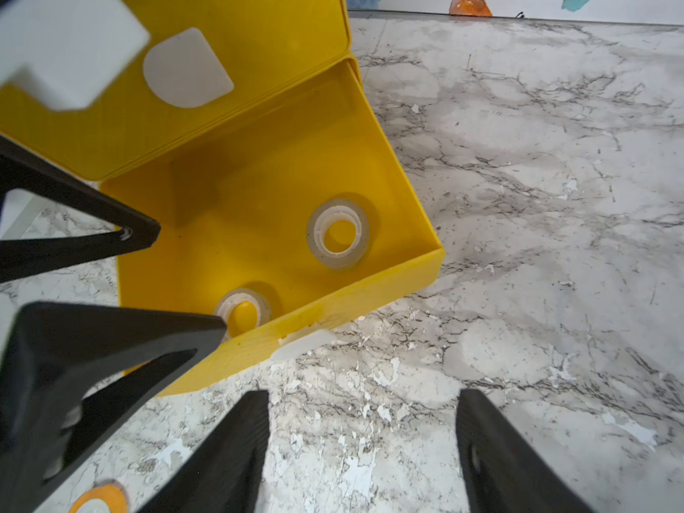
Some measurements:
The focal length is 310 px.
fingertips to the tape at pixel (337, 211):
15 cm
